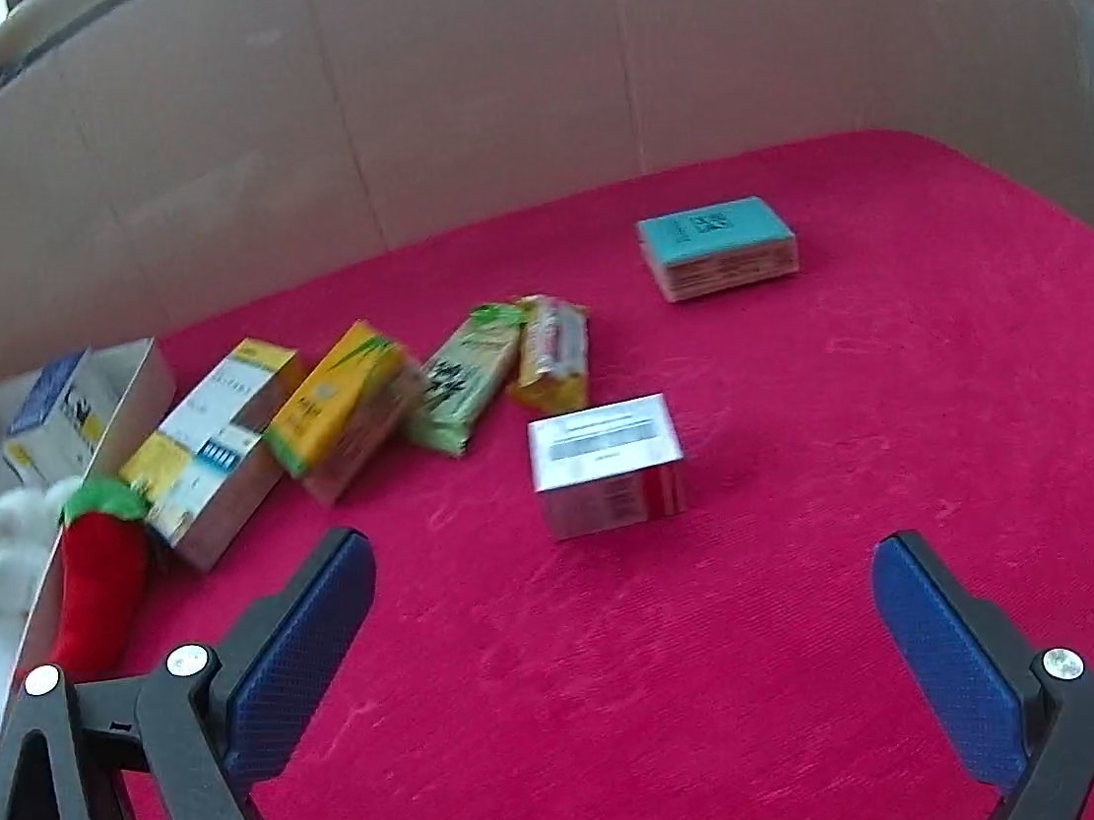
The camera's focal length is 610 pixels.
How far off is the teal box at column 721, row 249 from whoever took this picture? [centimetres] 30.1
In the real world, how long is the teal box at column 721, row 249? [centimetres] 7.9
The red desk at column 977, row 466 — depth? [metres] 0.208
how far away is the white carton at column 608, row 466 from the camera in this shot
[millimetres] 200
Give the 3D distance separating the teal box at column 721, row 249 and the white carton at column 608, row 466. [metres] 0.147
